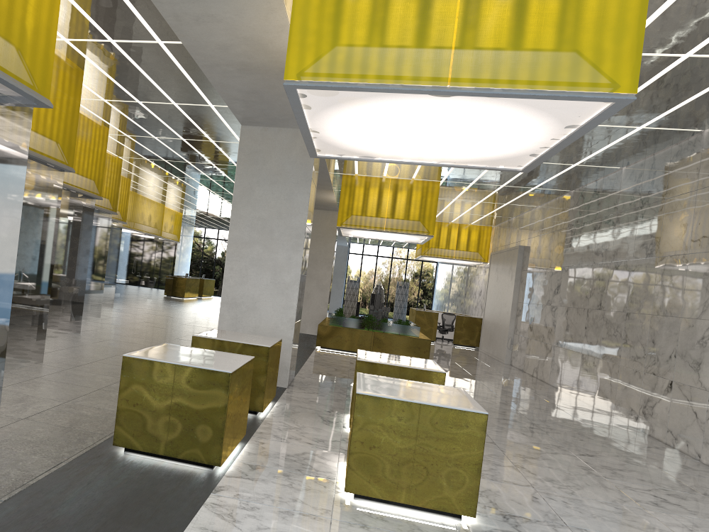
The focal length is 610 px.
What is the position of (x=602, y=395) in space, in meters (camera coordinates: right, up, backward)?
(5.71, -3.10, -16.20)

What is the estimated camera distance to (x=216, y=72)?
9.43 meters

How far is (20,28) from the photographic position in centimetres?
562

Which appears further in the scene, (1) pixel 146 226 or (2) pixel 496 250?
(1) pixel 146 226

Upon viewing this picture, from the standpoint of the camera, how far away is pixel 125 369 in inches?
255

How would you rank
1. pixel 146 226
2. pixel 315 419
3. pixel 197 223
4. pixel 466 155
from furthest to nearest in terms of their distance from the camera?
1. pixel 197 223
2. pixel 146 226
3. pixel 315 419
4. pixel 466 155

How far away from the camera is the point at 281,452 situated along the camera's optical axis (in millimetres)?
7794

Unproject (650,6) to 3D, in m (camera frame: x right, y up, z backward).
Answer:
(3.35, 3.02, -8.15)

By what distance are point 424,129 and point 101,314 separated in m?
18.3

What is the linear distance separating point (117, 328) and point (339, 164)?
8.73 metres

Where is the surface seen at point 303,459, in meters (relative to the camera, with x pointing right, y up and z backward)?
(-0.64, -2.44, -7.67)

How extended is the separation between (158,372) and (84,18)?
19.3 ft

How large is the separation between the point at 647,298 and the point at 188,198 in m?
22.8

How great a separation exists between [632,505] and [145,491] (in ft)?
19.6

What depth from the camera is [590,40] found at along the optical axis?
5978mm

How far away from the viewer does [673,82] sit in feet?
35.0

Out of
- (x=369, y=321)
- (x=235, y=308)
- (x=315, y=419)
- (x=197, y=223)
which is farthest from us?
(x=197, y=223)

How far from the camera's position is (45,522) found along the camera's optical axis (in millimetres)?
4507

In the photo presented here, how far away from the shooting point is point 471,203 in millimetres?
24699

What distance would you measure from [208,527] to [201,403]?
64.3 inches

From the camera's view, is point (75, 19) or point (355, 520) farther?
point (75, 19)

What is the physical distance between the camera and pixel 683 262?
525 inches

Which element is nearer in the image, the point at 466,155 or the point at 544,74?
the point at 544,74
